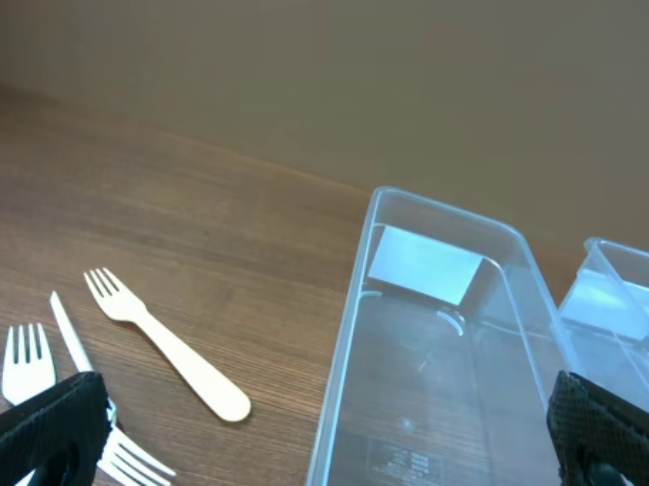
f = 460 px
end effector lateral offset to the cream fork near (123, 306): left: 5.9 inches
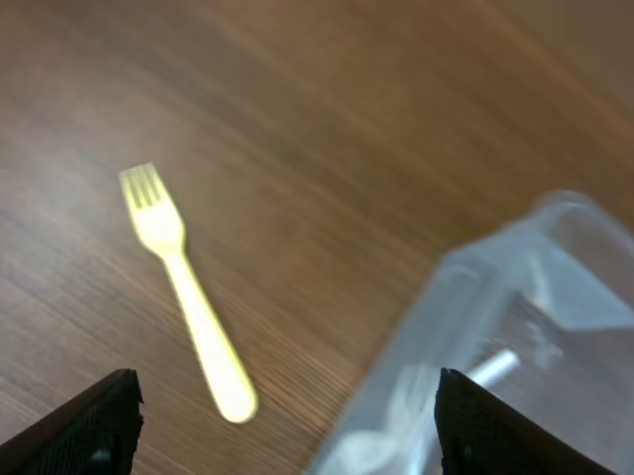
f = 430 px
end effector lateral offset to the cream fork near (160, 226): left: 3.1 inches
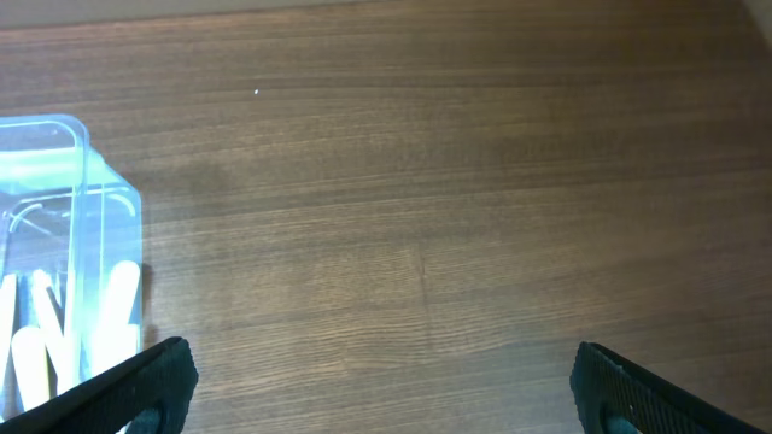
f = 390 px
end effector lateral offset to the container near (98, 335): left: 8.8 inches
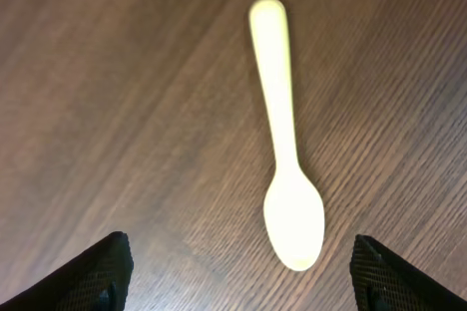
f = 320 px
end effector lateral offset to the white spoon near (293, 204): right: 1.2 inches
